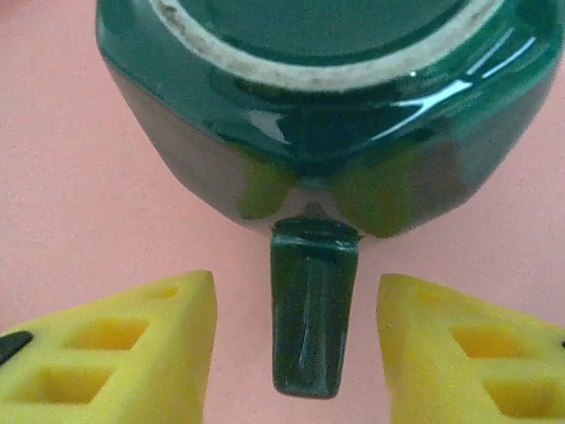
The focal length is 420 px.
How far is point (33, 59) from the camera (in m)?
0.17
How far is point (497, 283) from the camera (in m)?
0.14
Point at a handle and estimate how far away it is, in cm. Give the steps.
Position in the image: (313, 305)
Opposite edges: (271, 303), (349, 311)
Span in the image = sqrt((349 - 271)**2 + (311 - 303)**2) = 78 px
True span ~ 1.4 cm
Depth = focal length * true span / span in the image = 420 * 1.4 / 78 = 7.5 cm
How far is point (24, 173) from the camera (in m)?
0.17
